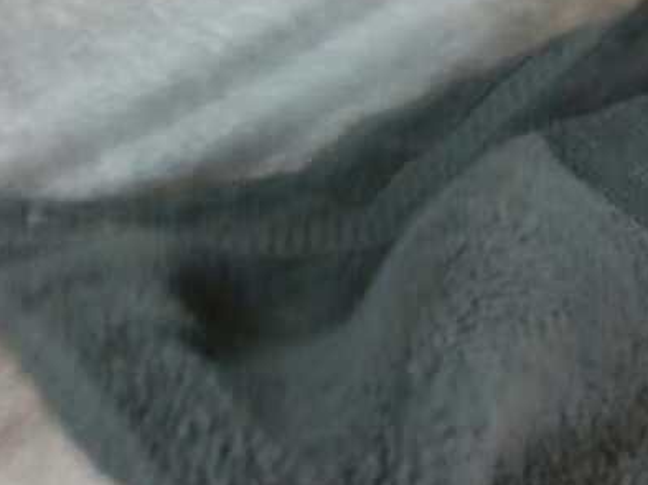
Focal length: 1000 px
range to the point at [266, 45] (millimetres):
356
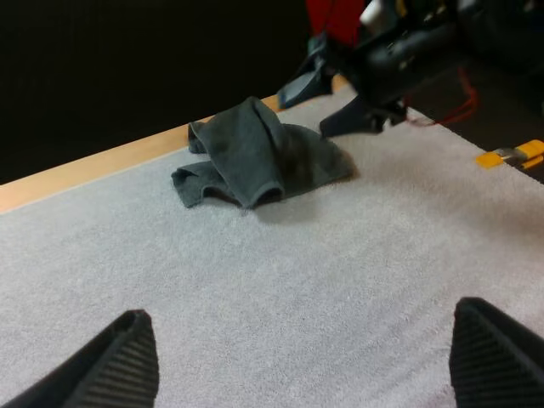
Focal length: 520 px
range to the point at [425, 218] (millimetres):
655
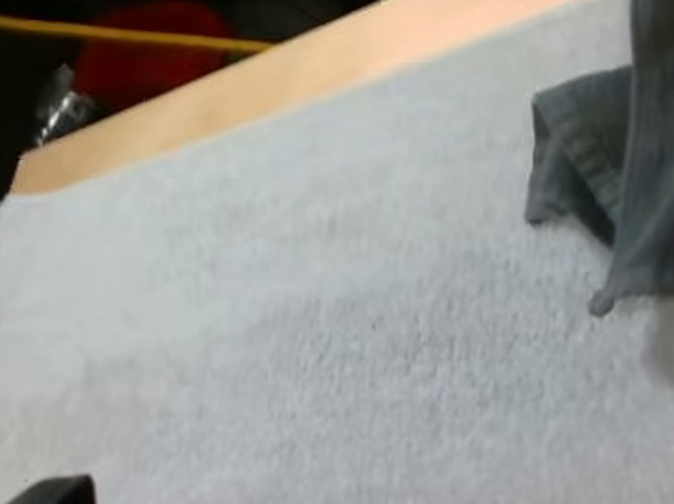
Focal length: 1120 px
range to the point at [183, 225] (millimetres):
702
